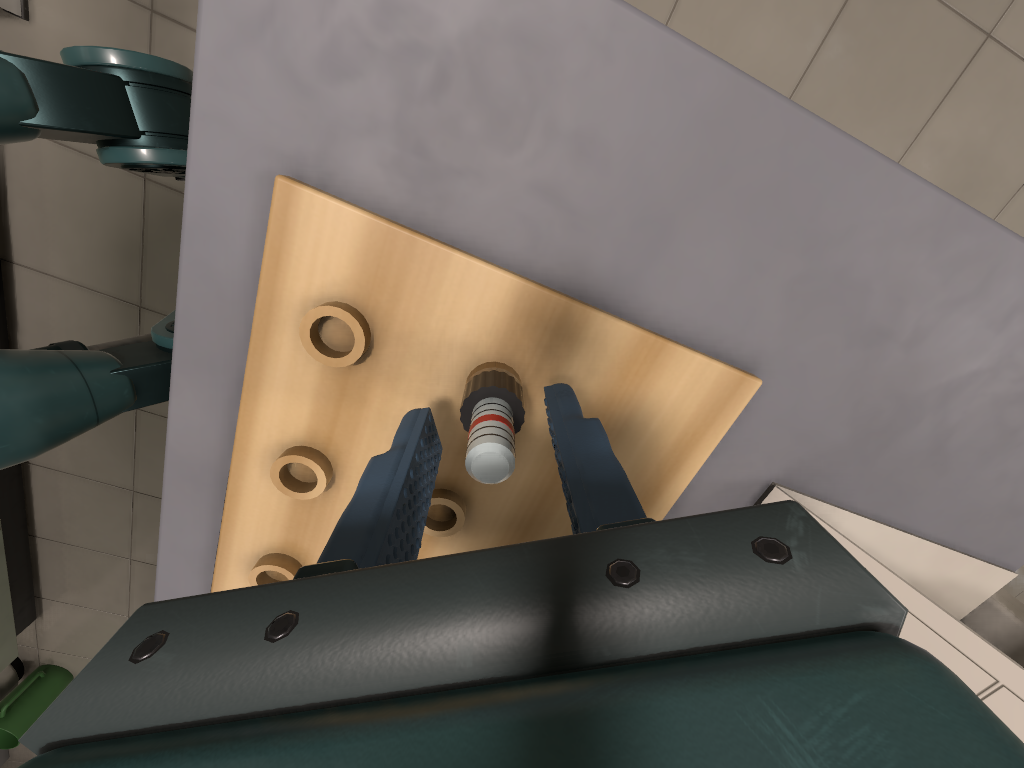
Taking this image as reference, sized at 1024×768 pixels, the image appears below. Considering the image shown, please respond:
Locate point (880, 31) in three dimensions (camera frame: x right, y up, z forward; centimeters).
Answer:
(73.0, 69.8, 77.1)

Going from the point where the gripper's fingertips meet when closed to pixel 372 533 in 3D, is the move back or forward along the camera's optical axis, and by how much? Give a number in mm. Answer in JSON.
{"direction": "back", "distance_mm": 61}

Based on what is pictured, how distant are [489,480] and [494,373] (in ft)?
0.163

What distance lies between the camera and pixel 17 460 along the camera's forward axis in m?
0.369

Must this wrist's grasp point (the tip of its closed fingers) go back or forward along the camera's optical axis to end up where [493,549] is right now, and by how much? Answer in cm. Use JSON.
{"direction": "back", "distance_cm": 8.9}

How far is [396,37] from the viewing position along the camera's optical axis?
0.133 metres

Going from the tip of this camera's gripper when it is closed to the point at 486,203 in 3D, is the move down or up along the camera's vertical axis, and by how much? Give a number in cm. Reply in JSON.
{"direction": "up", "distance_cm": 8.5}

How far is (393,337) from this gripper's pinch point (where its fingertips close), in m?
0.056

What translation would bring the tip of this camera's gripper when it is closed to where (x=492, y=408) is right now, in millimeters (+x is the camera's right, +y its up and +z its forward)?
(1, 5, -10)

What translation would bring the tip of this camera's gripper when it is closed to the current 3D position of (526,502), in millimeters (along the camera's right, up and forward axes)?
(16, -49, 53)

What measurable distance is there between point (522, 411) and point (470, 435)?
2.8cm

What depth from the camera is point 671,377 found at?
0.581ft

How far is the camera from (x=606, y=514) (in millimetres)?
82

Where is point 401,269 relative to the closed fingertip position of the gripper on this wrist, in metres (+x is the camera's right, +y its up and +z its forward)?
(-0.036, 0.059, 0.003)

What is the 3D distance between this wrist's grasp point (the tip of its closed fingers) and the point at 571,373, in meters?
0.046

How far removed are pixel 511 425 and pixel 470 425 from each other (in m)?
0.016

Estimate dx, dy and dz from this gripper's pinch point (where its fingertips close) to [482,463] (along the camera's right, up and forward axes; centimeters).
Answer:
(-0.1, -1.1, -3.0)

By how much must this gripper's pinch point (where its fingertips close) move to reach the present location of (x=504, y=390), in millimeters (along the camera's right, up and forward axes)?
(5, 11, -3)

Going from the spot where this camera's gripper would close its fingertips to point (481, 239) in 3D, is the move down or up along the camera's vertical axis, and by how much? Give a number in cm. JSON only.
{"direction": "up", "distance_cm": 7.3}

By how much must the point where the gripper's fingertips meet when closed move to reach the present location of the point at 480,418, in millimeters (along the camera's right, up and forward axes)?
(-3, 1, -16)
